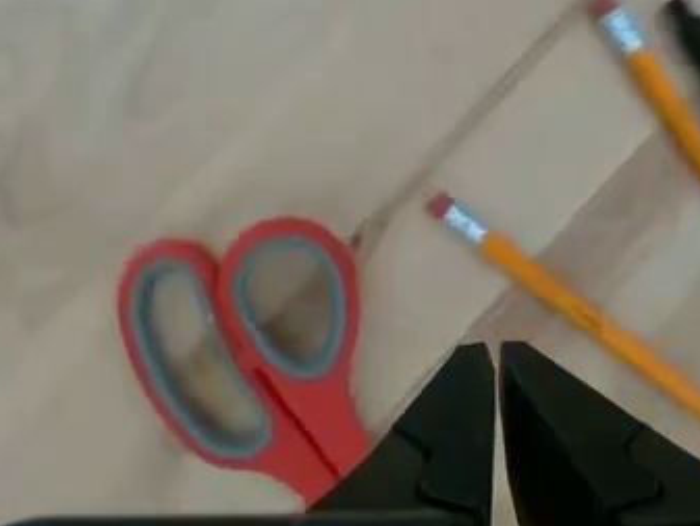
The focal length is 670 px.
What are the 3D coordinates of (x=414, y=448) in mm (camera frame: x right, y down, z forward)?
(7, 19, 70)

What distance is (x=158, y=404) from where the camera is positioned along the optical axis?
20.3 centimetres

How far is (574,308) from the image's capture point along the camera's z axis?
20.8 cm

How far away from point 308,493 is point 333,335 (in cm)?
4.9

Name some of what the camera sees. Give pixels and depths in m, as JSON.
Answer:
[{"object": "red-handled scissors", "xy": [246, 354], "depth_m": 0.196}, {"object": "orange pencil", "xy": [622, 339], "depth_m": 0.208}]

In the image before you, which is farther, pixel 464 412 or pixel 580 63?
pixel 580 63

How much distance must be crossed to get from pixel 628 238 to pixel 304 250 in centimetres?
10.3

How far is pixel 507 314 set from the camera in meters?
0.211

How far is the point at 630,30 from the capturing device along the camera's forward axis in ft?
0.655

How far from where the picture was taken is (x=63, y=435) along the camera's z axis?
0.212m

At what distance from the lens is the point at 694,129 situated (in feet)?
0.658

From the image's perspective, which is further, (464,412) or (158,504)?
(158,504)

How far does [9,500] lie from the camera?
0.702 feet

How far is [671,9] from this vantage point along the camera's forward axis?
200 millimetres

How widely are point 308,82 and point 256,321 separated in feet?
0.241

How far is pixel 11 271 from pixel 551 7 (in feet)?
0.589

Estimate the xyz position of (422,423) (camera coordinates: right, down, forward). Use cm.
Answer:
(0.8, 1.8, 7.6)
